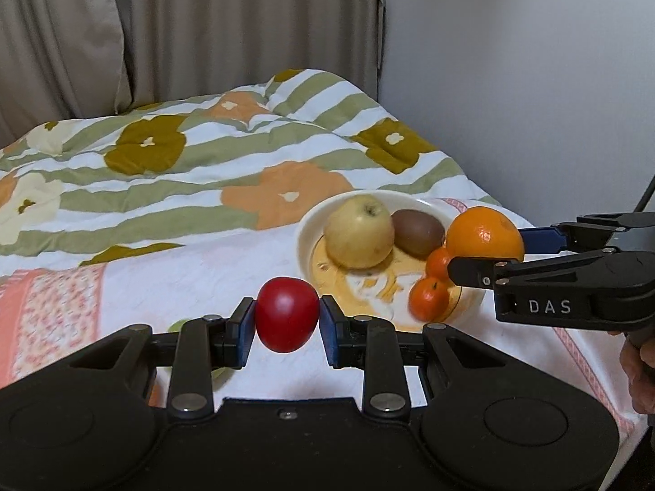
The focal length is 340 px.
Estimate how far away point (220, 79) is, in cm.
125.2
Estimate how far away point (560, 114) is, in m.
0.589
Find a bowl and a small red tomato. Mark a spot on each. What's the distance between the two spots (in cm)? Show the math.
Bowl: at (378, 291), depth ≈ 31.6 cm
Small red tomato: at (287, 303), depth ≈ 14.0 cm
Gap in the image plane ≈ 9.2 cm
Depth gap = 31.6 − 14.0 = 17.6 cm
Distance = √(gap in the image plane² + depth gap²) = √(9.2² + 17.6²) = 19.9 cm
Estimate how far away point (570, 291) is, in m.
0.096
